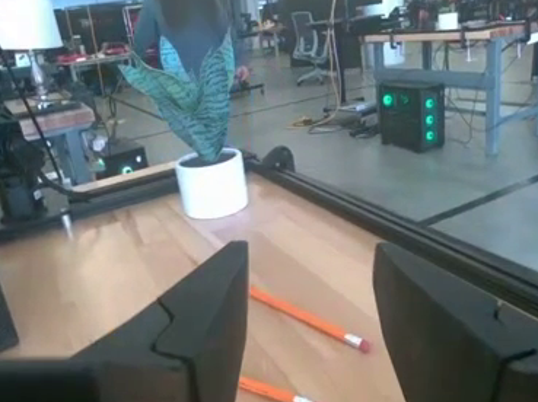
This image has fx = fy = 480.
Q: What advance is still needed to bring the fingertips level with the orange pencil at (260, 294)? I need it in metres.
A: 0.300
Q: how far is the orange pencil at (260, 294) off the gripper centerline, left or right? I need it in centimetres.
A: left: 2.5
